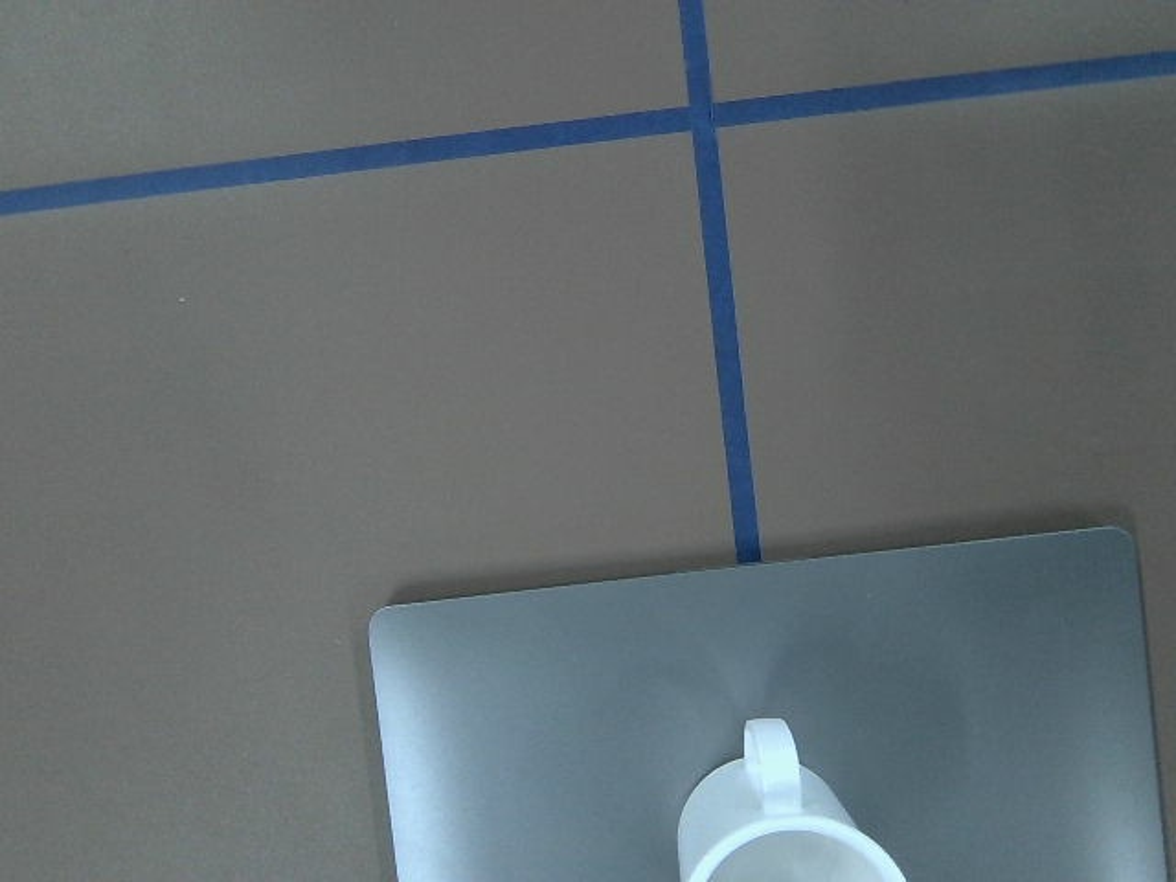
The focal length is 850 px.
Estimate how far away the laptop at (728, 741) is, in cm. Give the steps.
True span ≈ 30.1 cm
Endpoints: (384, 774), (1149, 702)
Span in the image = √((1149 - 384)² + (774 - 702)²) = 768 px
Depth = focal length × true span / span in the image = 850 × 30.1 / 768 = 33.3 cm
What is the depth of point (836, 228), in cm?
33.9
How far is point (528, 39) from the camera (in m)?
0.341
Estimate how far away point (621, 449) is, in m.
0.343
